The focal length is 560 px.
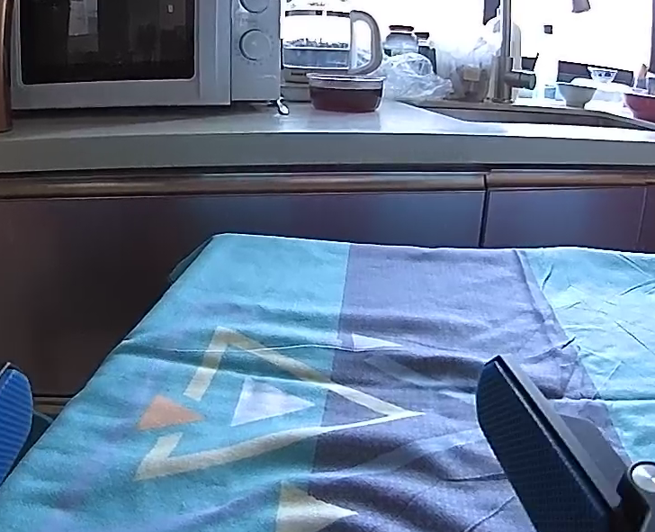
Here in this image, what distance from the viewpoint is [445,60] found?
45.76 inches

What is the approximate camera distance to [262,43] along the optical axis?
789 mm

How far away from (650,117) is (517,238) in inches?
28.07

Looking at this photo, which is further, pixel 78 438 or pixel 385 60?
pixel 385 60

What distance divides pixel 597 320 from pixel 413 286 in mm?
154

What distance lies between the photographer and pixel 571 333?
0.381m

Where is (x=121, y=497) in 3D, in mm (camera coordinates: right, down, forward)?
(-85, 103, 215)

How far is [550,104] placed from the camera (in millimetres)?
1293

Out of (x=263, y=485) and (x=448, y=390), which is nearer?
(x=263, y=485)

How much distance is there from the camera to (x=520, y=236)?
78.1 centimetres

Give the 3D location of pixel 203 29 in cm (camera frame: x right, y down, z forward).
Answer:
(-16.9, -33.1, 71.4)

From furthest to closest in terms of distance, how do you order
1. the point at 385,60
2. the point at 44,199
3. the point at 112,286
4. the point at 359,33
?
the point at 385,60 → the point at 359,33 → the point at 112,286 → the point at 44,199

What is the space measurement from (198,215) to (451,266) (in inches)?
12.60

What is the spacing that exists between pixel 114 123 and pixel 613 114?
1.148m

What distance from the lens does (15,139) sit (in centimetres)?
57.3

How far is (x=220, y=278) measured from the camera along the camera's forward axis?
0.434 meters

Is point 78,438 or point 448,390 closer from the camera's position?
point 78,438

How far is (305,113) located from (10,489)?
717mm

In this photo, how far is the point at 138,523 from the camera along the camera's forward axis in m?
0.203

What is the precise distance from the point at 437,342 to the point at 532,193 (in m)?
0.478

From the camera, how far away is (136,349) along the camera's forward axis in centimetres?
32.5

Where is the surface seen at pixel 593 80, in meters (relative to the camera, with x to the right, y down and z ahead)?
(0.764, -0.492, 1.371)

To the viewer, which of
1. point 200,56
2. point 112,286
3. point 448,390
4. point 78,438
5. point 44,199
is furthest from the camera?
point 200,56
